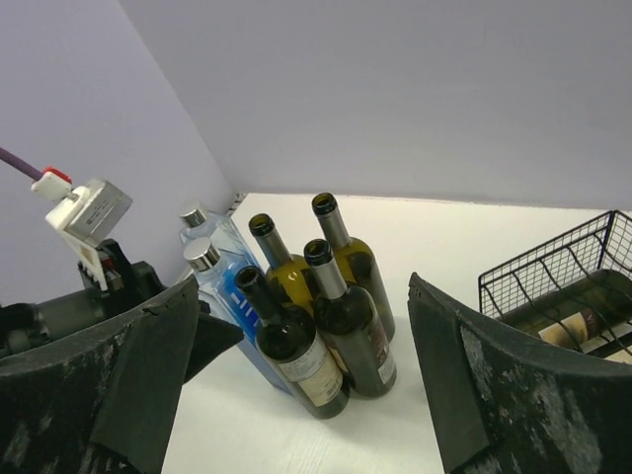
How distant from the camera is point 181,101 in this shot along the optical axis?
902mm

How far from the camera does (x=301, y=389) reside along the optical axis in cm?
49.1

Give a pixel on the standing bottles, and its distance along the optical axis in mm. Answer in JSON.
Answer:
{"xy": [326, 337], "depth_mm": 463}

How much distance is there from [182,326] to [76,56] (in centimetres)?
77.0

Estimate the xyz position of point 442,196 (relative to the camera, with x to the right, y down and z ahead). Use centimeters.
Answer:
(25.6, -8.9, 80.0)

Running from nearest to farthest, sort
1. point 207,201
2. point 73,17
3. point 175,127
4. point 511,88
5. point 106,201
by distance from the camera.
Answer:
point 106,201
point 511,88
point 73,17
point 175,127
point 207,201

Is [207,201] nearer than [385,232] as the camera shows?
No

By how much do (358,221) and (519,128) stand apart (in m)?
0.352

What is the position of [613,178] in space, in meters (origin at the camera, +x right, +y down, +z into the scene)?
(0.481, -0.099, 0.625)

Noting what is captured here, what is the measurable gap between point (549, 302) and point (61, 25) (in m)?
0.893

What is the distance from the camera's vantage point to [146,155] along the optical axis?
836 mm

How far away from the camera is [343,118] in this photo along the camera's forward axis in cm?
75.4

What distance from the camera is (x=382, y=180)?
83.4 centimetres

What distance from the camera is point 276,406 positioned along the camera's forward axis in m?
0.600

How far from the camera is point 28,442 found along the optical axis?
64 mm

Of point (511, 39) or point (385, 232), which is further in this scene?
point (385, 232)

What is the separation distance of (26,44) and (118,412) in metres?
0.770

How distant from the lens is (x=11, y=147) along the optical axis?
0.617 m
